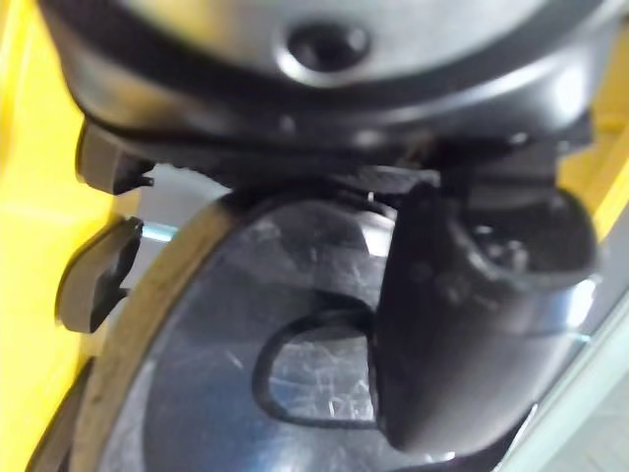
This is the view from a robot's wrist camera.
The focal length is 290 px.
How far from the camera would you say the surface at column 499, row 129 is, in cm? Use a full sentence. The distance from the camera to the surface at column 499, row 129 comes out to 4.8 cm.
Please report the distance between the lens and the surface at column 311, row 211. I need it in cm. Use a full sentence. The surface at column 311, row 211 sits 8.2 cm from the camera.
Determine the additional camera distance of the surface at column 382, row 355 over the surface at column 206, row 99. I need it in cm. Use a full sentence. The distance from the camera to the surface at column 382, row 355 minus the distance to the surface at column 206, row 99 comes out to 2.6 cm.
